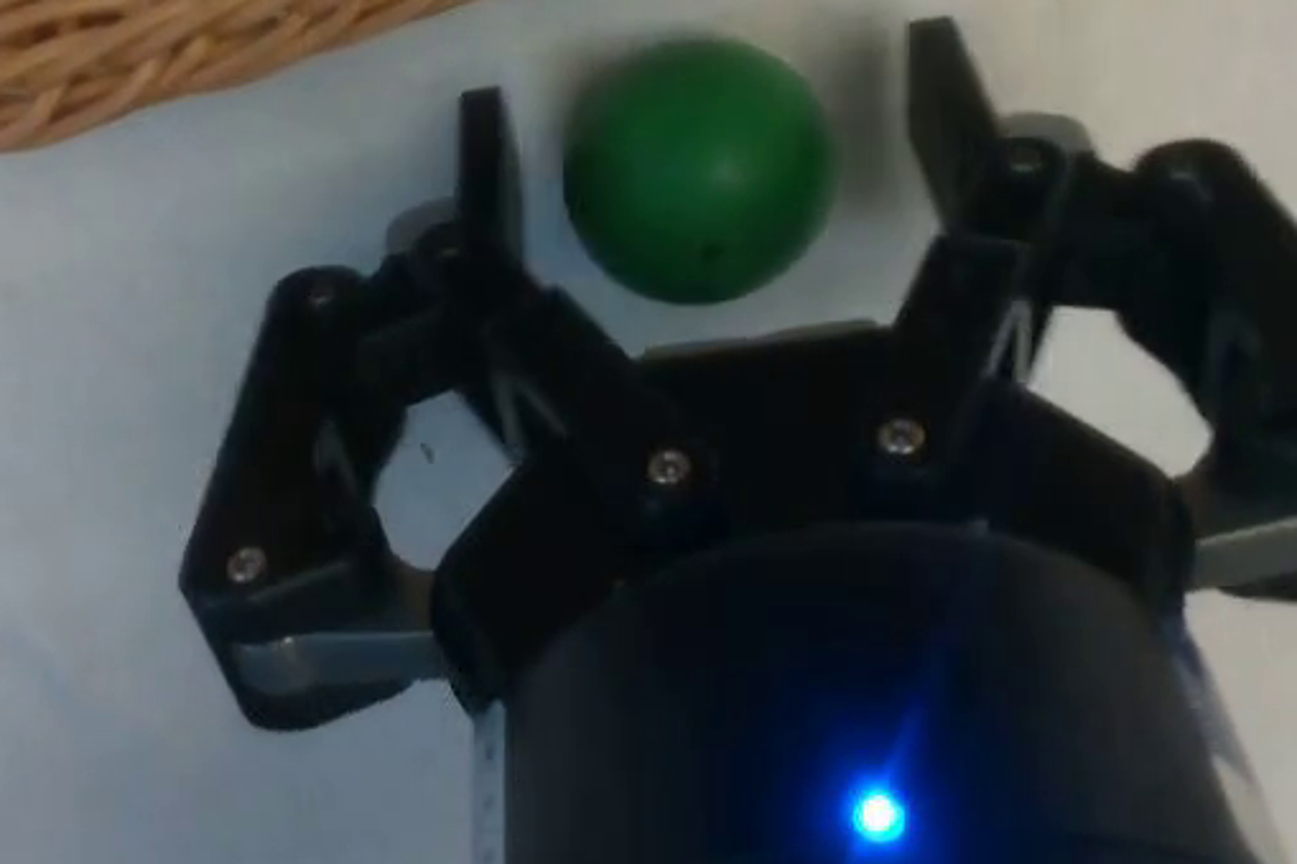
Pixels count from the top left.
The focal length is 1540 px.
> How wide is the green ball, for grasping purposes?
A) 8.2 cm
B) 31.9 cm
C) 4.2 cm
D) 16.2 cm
C) 4.2 cm
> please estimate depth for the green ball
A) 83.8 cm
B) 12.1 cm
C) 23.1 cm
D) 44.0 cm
C) 23.1 cm
